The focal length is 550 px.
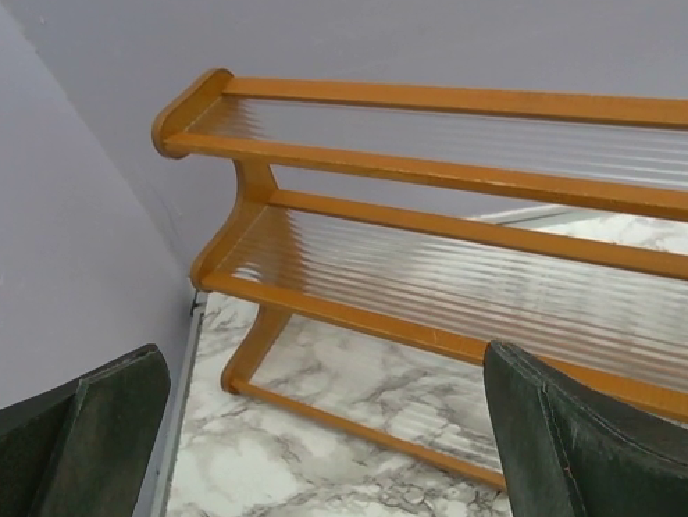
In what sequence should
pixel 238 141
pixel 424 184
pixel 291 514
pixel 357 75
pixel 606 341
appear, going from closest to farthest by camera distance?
pixel 424 184 → pixel 238 141 → pixel 291 514 → pixel 606 341 → pixel 357 75

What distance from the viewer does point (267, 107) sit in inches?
19.60

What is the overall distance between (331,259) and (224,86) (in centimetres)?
26.7

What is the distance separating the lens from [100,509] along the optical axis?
0.106 m

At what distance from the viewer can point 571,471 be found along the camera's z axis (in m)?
0.091

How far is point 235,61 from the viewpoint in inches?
23.30

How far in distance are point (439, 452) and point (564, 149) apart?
0.290 metres

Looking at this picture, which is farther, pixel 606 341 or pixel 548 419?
pixel 606 341

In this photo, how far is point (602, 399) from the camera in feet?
0.325

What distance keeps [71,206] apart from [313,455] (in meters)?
0.360

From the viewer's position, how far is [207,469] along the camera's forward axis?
568mm

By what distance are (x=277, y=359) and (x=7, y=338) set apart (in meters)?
0.286

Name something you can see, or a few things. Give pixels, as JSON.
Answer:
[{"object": "brown slatted wooden shelf", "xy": [499, 224]}]

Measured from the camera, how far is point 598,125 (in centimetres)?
36.1

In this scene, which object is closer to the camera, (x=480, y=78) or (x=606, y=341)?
(x=606, y=341)

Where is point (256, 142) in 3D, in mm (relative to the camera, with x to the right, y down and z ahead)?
(-69, -91, 433)

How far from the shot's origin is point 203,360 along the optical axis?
67.4 centimetres

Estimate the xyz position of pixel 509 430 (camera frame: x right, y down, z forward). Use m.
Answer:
(0.039, 0.041, 0.127)
